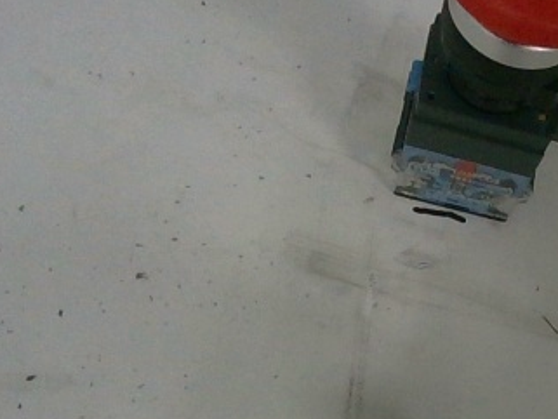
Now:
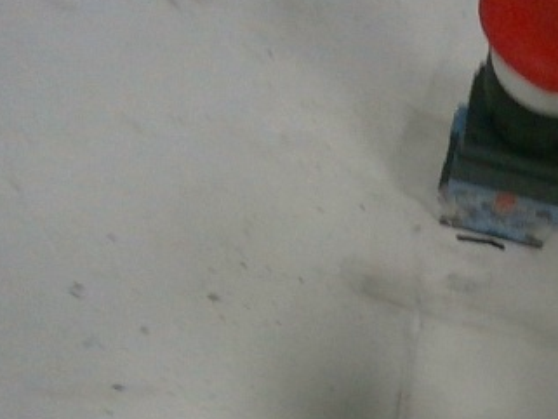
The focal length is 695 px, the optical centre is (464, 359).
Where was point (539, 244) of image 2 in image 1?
[503, 216]
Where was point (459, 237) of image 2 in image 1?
[416, 209]
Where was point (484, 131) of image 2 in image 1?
[441, 90]
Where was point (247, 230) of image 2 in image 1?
[179, 200]
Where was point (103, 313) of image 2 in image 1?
[13, 294]
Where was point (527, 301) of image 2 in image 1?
[490, 279]
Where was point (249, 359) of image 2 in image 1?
[182, 344]
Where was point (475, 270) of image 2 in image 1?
[433, 245]
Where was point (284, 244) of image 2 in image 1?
[220, 216]
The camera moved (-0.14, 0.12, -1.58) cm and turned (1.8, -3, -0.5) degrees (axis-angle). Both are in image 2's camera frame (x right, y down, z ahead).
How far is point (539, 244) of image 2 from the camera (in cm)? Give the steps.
In image 1: (503, 216)
Lens distortion: small
With the camera's turn undone = (503, 216) rotated by (-1.8, 3, 0.5) degrees = (540, 239)
Shift in y = 239 - 244 = -5 px, too small to triangulate
Depth ≈ 20.7 cm
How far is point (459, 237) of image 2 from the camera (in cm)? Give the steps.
In image 1: (416, 209)
Lens distortion: small
With the camera's turn undone = (416, 209) rotated by (-1.8, 3, 0.5) degrees = (454, 232)
Shift in x = 454 - 459 = -5 px, too small to triangulate
Depth ≈ 20.7 cm
